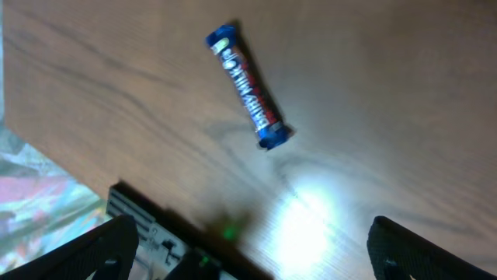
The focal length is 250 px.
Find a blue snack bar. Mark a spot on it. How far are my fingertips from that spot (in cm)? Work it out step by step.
Where the fingertips would meet: at (247, 229), depth ≈ 9.5 cm
Blue snack bar: at (272, 131), depth ≈ 28.0 cm
Ahead = object depth − fingertip depth = 28.0 − 9.5 = 18.5 cm
Right of the fingertips ≈ 2.5 cm
Down from the fingertips ≈ -4.4 cm
Distance = √(ahead² + right² + down²) = √(18.5² + 2.5² + (-4.4)²) = 19.2 cm
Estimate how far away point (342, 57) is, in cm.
25.5
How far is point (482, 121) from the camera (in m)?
0.22
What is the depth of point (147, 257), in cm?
38.9
